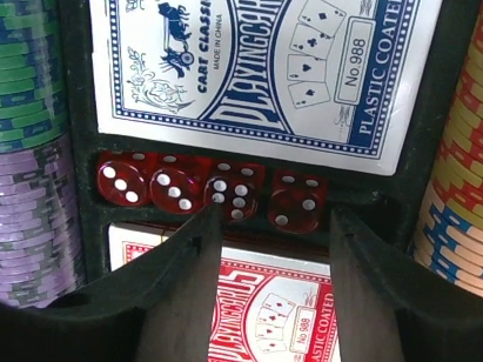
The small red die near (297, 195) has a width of 0.7 inches.
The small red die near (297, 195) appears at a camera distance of 5.6 inches.
